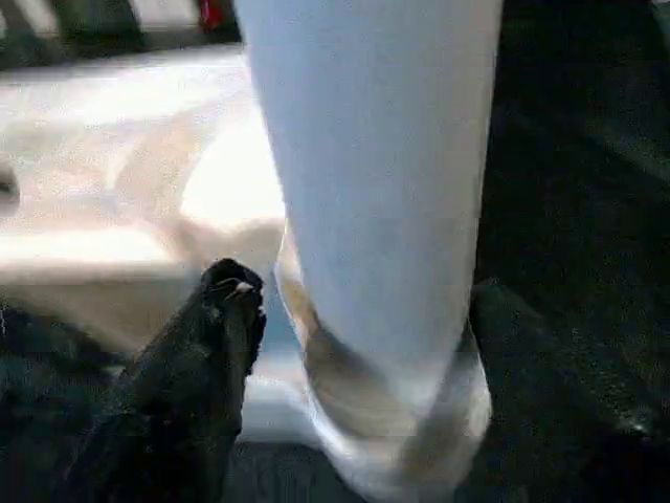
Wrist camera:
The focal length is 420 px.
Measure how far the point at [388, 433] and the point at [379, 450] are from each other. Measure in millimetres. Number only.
5

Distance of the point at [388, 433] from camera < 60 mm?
no

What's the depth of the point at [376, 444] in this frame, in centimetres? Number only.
9.7

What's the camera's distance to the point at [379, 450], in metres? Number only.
0.098

